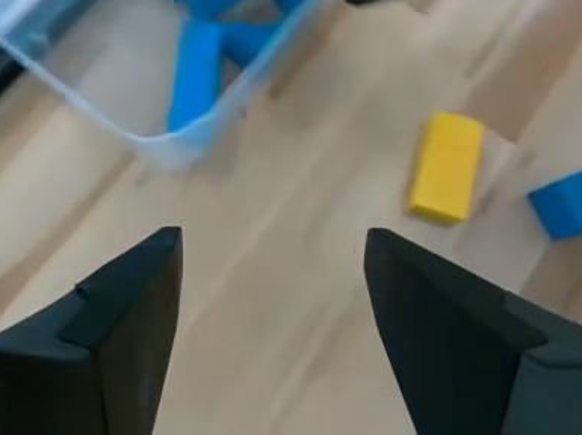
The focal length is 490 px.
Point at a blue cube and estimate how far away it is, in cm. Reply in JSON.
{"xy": [578, 203], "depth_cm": 25.9}
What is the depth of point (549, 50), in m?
0.32
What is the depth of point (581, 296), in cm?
27.2
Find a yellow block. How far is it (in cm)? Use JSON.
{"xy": [448, 168], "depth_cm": 28.0}
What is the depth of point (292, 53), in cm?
31.8
